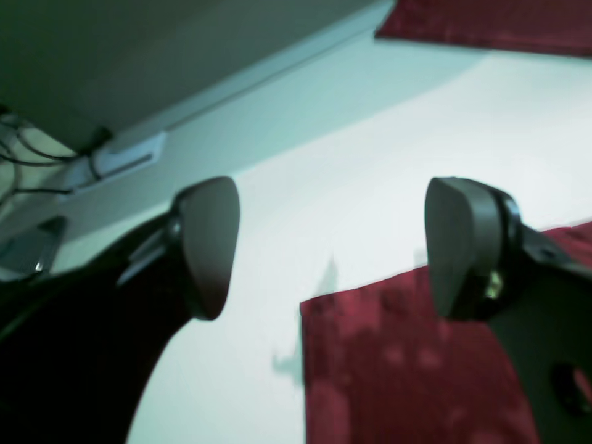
Tell me how far into the scene the point at (425,347) sits, measured from the camera. Use cm. Just the number. 22.6
Does the camera see the point at (409,232) at a greater distance than the point at (341,142)? Reply YES or NO. NO
Tell me the distance between the camera and the point at (529,205). Use cm. Just the number. 23.5
From the camera's point of view, is the point at (441,75) more than 20 centimetres away? Reply YES or NO. YES
The point at (332,342) vs the point at (367,215), which is nearer the lens? point at (332,342)
